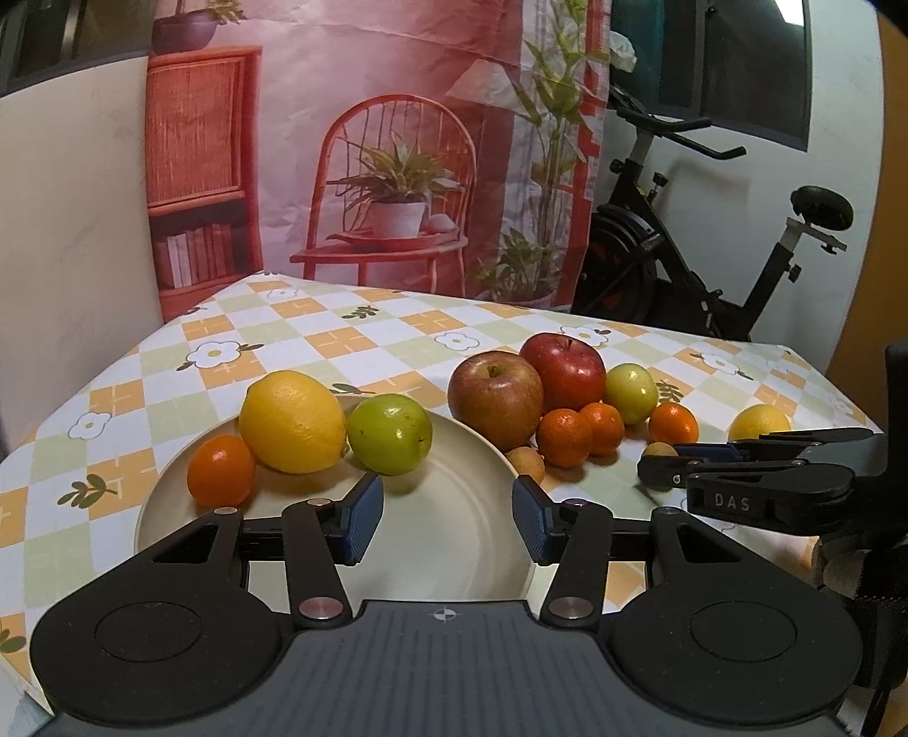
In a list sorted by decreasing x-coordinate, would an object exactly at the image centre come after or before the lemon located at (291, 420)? Before
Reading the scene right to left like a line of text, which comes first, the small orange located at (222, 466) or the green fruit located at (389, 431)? The green fruit
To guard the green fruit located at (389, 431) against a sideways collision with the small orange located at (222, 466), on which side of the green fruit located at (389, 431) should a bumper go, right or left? Left
